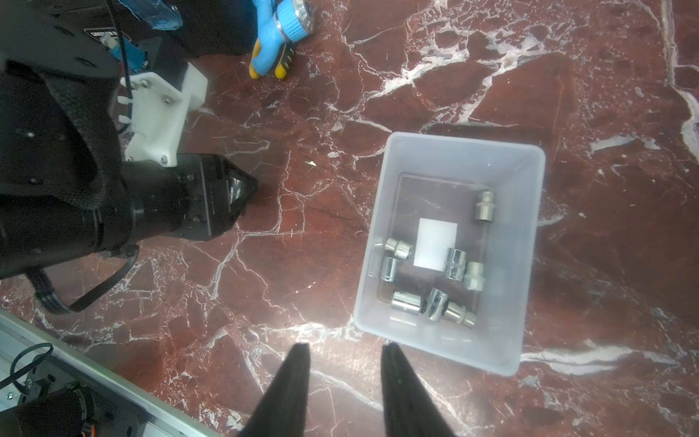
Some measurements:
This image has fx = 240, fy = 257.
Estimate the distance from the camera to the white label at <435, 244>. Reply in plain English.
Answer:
The white label at <435, 244> appears at a camera distance of 243 millimetres.
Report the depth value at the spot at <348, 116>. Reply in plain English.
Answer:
In this image, the depth of the spot at <348, 116> is roughly 287 millimetres.
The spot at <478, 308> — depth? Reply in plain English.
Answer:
The depth of the spot at <478, 308> is 225 millimetres.
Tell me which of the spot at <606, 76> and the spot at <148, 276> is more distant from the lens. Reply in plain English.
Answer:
Out of the spot at <606, 76> and the spot at <148, 276>, the one further from the camera is the spot at <148, 276>.
